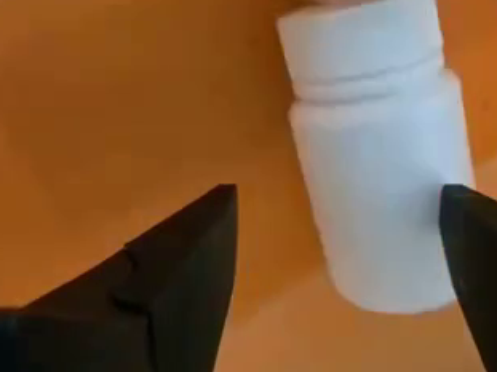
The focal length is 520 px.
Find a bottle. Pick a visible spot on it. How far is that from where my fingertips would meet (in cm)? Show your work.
Where the fingertips would meet: pixel (336, 204), depth ≈ 10.9 cm
Bottle: pixel (377, 118), depth ≈ 10.7 cm
Ahead = object depth − fingertip depth = 10.7 − 10.9 = -0.2 cm
Right of the fingertips ≈ 0.8 cm
Down from the fingertips ≈ -1.8 cm
Distance = √(ahead² + right² + down²) = √((-0.2)² + 0.8² + (-1.8)²) = 2.0 cm
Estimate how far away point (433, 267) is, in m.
0.116
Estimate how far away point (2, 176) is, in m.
0.123
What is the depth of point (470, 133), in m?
0.166
